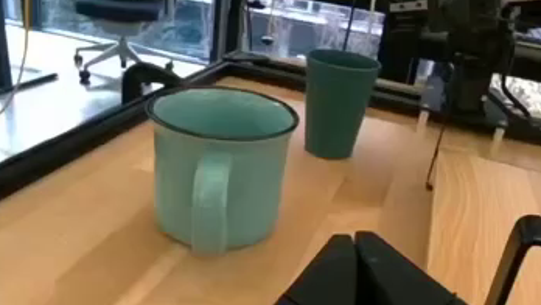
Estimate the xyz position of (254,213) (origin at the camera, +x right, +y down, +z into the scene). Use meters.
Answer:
(-0.012, 0.046, 0.377)

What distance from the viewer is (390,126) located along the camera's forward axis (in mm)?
679

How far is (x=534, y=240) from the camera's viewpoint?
0.339 ft

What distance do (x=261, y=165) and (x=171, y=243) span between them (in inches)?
3.79

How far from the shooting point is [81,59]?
2.897 metres

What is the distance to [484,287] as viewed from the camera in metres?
0.304

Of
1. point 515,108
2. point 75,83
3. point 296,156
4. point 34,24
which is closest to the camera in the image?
point 296,156

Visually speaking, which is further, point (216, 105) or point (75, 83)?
point (75, 83)

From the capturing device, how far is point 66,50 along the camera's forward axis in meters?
3.152

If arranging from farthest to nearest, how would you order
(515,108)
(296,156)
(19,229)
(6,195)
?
(515,108)
(296,156)
(6,195)
(19,229)

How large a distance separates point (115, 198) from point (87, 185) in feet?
0.106

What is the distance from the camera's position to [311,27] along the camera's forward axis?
6.610 feet

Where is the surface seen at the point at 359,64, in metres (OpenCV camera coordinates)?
(0.103, -0.100, 0.573)

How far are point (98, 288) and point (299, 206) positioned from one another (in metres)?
0.190

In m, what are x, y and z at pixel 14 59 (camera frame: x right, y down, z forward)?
(-1.283, -0.464, 2.639)

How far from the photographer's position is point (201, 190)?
326 mm

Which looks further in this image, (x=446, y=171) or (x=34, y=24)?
(x=34, y=24)

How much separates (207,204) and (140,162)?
0.198 meters

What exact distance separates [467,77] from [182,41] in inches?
102.20

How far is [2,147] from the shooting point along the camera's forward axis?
2.135 m

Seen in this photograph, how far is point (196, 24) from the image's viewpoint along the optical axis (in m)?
3.038

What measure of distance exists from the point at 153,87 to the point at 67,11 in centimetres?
279.2

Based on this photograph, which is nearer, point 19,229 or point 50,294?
point 50,294
